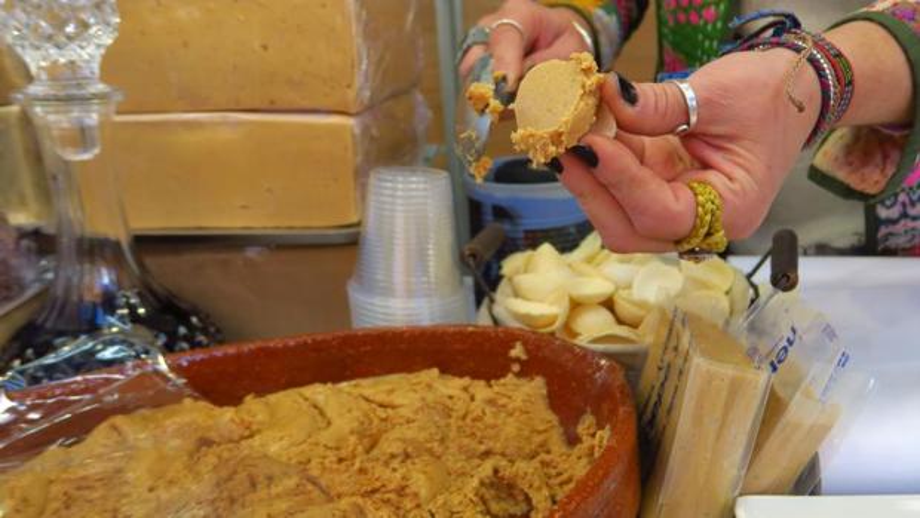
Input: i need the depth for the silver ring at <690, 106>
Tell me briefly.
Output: 50.1 cm or so.
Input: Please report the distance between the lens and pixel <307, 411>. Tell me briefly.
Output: The depth is 54.4 cm.
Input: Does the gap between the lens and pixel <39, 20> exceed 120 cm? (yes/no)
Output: No.
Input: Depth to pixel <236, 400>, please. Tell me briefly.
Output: About 56.4 cm.
